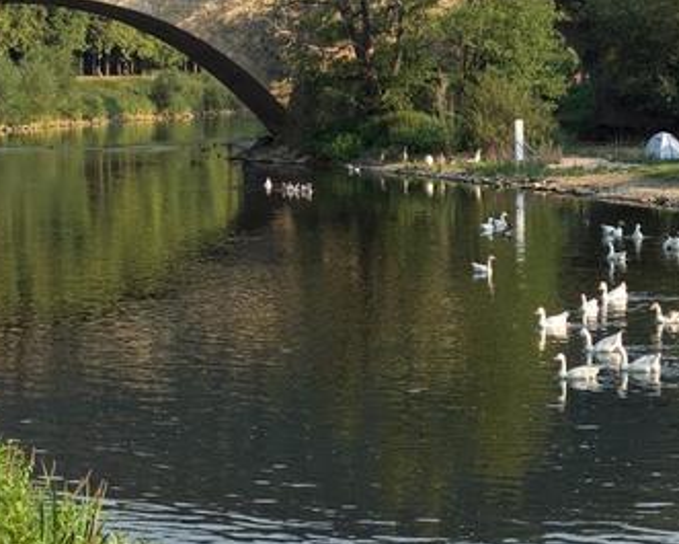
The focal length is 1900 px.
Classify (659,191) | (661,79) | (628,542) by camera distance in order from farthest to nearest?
(661,79), (659,191), (628,542)

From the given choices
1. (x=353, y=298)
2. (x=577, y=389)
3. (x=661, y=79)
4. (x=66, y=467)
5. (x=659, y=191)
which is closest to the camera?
(x=66, y=467)

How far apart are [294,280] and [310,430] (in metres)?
13.9

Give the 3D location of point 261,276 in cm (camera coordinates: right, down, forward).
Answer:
(-142, 7, 3485)

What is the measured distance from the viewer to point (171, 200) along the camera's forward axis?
5245 cm

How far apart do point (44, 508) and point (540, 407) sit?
10.1 m

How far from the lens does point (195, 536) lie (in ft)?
52.8

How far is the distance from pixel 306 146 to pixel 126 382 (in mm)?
46144

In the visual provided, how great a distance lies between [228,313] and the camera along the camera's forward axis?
29.6m

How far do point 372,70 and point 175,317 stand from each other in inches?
1505

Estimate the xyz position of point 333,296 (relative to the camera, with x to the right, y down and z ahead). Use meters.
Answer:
(-0.10, 0.40, 31.38)

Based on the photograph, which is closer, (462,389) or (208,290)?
(462,389)

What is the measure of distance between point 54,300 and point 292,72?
124ft

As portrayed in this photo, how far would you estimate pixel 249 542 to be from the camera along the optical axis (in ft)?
52.3

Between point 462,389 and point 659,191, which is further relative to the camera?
point 659,191

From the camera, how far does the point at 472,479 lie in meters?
17.9

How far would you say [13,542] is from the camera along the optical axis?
11.2 metres

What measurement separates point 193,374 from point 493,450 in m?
5.80

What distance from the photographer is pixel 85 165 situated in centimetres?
6924

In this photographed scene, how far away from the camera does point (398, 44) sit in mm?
65202

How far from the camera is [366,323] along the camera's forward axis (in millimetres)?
28163

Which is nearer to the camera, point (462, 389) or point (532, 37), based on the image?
point (462, 389)

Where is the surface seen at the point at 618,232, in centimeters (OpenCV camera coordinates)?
(540, -75, 3676)
